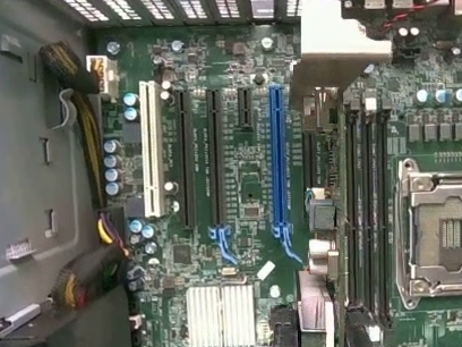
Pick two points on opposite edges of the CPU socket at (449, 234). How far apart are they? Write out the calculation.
Actual size ≈ 8.3 cm
Edges: (448, 172), (451, 295)
Apparent size = √((451 − 448)² + (295 − 172)²) = 123 px
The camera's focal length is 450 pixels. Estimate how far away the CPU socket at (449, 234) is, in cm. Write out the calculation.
Distance = focal length × actual size ÷ apparent size = 450 × 8.3 ÷ 123 = 30.4 cm
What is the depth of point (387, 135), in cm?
29.6
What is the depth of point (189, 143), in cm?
29.0
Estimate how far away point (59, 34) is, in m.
0.251
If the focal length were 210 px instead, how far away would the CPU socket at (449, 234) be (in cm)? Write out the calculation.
Distance = focal length × actual size ÷ apparent size = 210 × 8.3 ÷ 123 = 14.2 cm
